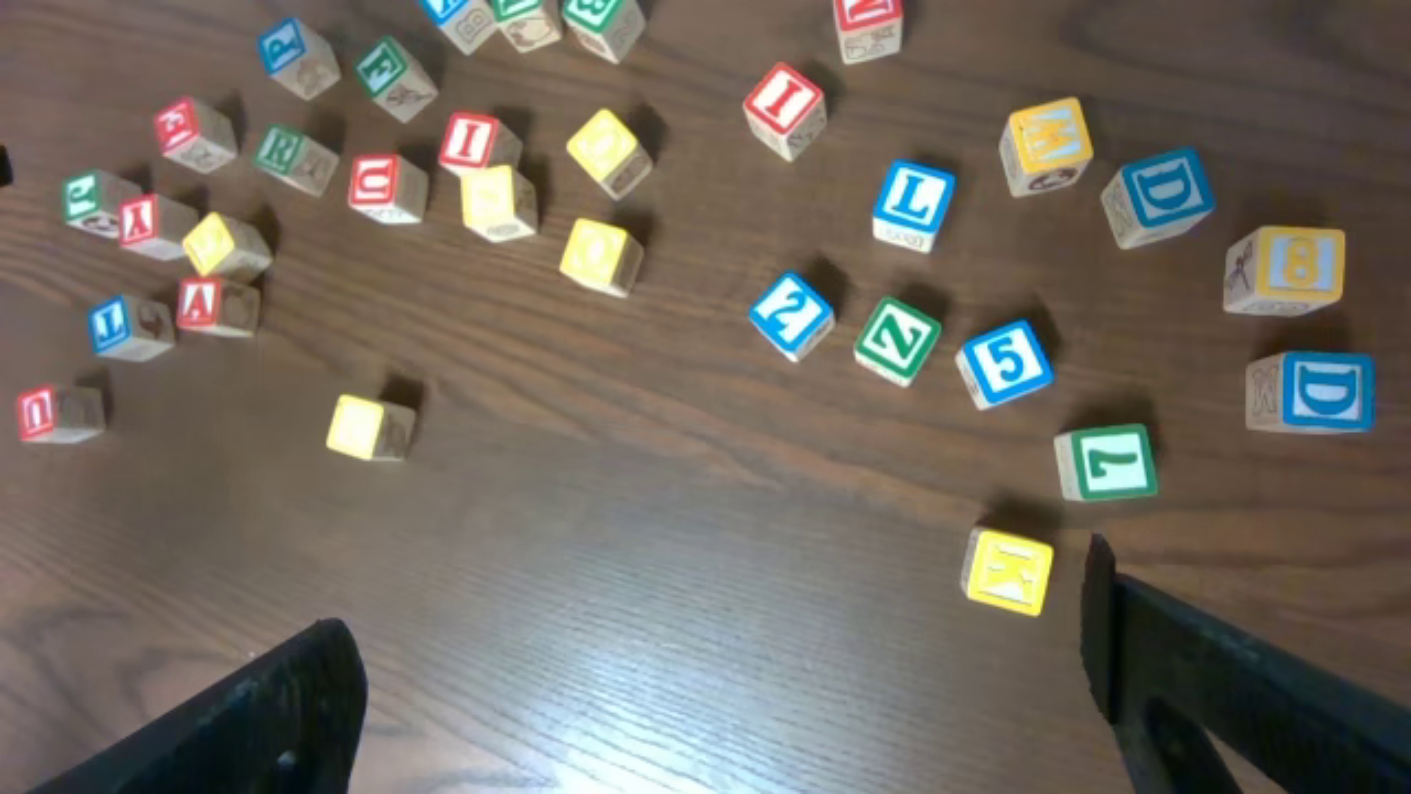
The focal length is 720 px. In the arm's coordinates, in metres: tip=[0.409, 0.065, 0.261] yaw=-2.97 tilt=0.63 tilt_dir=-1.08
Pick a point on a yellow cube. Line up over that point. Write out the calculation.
Yellow cube: pixel (1006, 570)
Going straight down, the gripper lands at: (821, 552)
Offset right in the image ~ 0.081 m
Offset up in the image ~ -0.004 m
Image right, in the arm's axes = (cos(yaw), sin(yaw)) = (cos(-2.97), sin(-2.97)) = (-0.985, -0.171)
Image up, in the arm's axes = (-sin(yaw), cos(yaw)) = (0.171, -0.985)
Move = offset right * image right + offset up * image up = 0.081 * (-0.985, -0.171) + (-0.004) * (0.171, -0.985) = (-0.080, -0.010) m
Target = tip + move = (0.409, 0.065) + (-0.080, -0.010) = (0.329, 0.055) m
Length of the move = sqrt((-0.080)**2 + (-0.010)**2) = 0.081 m
Lined up before moving (within 0.02 m)? 0.081 >= 0.02, so no
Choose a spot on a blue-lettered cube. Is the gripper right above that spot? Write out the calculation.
Blue-lettered cube: pixel (918, 188)
Going straight down, the gripper lands at: (821, 552)
Offset right in the image ~ 0.050 m
Offset up in the image ~ 0.168 m
Image right, in the arm's axes = (cos(yaw), sin(yaw)) = (cos(-2.97), sin(-2.97)) = (-0.985, -0.171)
Image up, in the arm's axes = (-sin(yaw), cos(yaw)) = (0.171, -0.985)
Move = offset right * image right + offset up * image up = 0.050 * (-0.985, -0.171) + 0.168 * (0.171, -0.985) = (-0.021, -0.174) m
Target = tip + move = (0.409, 0.065) + (-0.021, -0.174) = (0.388, -0.109) m
Length of the move = sqrt((-0.021)**2 + (-0.174)**2) = 0.175 m
Lined up (within 0.02 m)? 0.175 >= 0.02, so no
